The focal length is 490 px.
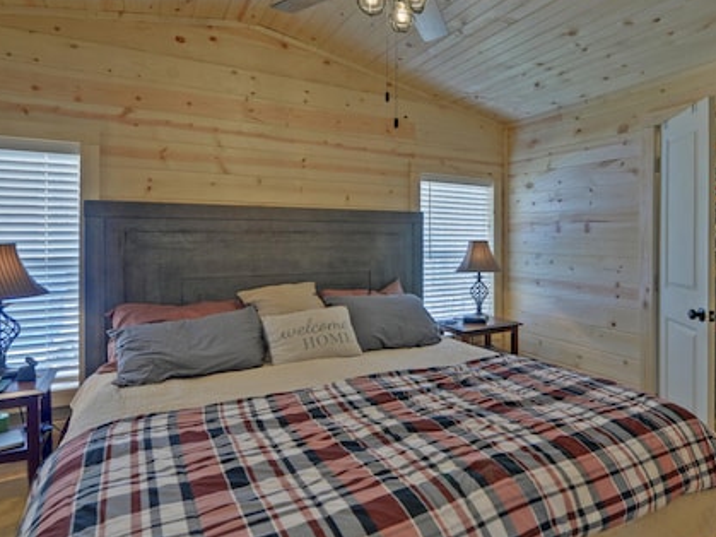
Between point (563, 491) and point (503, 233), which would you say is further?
point (503, 233)

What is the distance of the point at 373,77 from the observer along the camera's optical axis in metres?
3.67

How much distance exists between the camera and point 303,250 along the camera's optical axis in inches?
135

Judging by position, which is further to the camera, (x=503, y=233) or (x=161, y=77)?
(x=503, y=233)

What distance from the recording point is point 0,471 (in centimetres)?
293

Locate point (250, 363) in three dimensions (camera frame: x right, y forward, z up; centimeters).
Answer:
(-50, 250, -45)

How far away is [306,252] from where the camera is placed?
3.43m

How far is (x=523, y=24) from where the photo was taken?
2.62m

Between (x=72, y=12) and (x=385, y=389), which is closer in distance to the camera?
(x=385, y=389)

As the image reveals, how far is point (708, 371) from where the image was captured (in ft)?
7.80

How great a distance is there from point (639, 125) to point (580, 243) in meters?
0.92

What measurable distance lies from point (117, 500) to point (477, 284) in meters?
3.12

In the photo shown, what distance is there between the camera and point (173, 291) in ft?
10.3

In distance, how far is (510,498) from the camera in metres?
1.26

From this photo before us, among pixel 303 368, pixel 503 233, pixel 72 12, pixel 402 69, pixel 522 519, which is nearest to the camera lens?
pixel 522 519

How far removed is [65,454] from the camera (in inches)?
65.2

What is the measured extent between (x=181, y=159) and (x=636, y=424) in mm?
2828

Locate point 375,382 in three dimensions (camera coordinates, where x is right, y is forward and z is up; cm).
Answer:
(9, 216, -48)

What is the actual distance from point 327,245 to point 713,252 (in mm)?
2336

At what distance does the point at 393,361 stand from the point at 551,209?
1999mm

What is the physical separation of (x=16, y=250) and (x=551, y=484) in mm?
2617

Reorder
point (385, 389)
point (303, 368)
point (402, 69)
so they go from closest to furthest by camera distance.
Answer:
1. point (385, 389)
2. point (303, 368)
3. point (402, 69)

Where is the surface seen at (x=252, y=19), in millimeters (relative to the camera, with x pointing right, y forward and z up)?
(-658, 3189, 1589)
